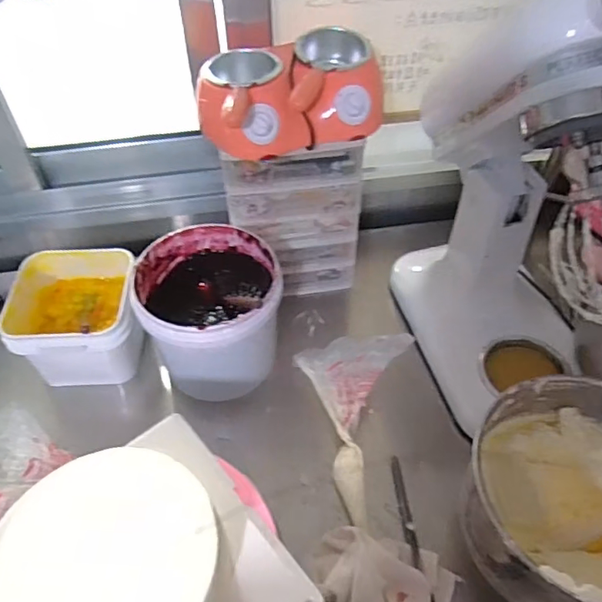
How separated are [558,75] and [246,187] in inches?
15.91

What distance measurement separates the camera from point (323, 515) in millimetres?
677

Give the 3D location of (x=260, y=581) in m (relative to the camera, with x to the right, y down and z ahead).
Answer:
(-0.039, 0.269, 0.517)

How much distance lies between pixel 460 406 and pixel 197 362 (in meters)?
0.379

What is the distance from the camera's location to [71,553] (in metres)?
0.462

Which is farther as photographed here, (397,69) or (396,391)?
(396,391)

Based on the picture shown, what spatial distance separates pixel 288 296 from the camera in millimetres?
950

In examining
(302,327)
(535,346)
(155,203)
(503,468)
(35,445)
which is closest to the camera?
(503,468)

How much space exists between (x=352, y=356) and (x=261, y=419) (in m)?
0.164

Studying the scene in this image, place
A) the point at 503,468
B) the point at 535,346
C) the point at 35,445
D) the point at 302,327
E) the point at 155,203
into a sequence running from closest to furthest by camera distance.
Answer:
the point at 503,468 < the point at 35,445 < the point at 535,346 < the point at 302,327 < the point at 155,203

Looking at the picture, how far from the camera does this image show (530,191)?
704 millimetres

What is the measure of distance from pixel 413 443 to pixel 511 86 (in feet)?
2.083

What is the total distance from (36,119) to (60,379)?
15.86 inches

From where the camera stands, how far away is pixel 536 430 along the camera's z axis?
626 mm

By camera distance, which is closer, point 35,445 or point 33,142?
point 35,445

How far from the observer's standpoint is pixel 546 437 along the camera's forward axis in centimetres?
60.7

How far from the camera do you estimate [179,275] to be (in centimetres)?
80.4

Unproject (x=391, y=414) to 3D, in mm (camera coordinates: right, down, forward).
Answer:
(169, 213, 1009)

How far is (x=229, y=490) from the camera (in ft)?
1.899

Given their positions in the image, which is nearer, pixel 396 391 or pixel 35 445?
pixel 35 445

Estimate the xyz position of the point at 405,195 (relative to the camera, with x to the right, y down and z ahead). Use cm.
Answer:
(19.8, -20.0, 102.4)

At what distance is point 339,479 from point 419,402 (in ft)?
1.167

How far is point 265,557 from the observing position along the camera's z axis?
532mm
